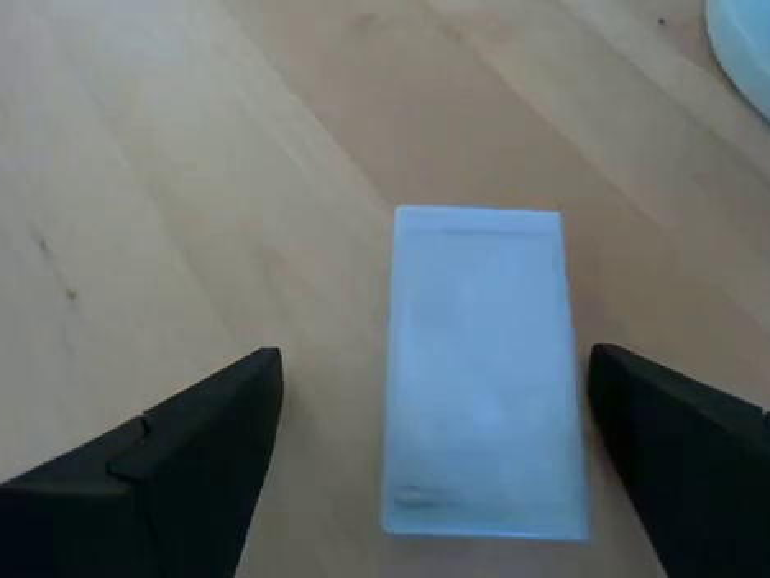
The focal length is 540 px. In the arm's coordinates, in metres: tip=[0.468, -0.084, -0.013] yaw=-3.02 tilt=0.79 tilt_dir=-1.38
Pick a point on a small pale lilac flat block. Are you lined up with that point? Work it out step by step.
Small pale lilac flat block: at (485, 368)
Where the gripper would land if it went straight down: (442, 370)
Gap right in the picture ≈ 0.008 m
Gap up in the picture ≈ -0.002 m
Picture right, in the arm's axes = (cos(yaw), sin(yaw)) = (cos(-3.02), sin(-3.02)) = (-0.993, -0.121)
Picture up, in the arm's axes = (-sin(yaw), cos(yaw)) = (0.121, -0.993)
Move = gap right × picture right + gap up × picture up = 0.008 × (-0.993, -0.121) + (-0.002) × (0.121, -0.993) = (-0.008, 0.001) m
New position = tip + move = (0.468, -0.084) + (-0.008, 0.001) = (0.460, -0.083) m
Length of the move = √((-0.008)² + 0.001²) = 0.008 m
Lined up (within 0.02 m)? 0.008 < 0.02, so yes
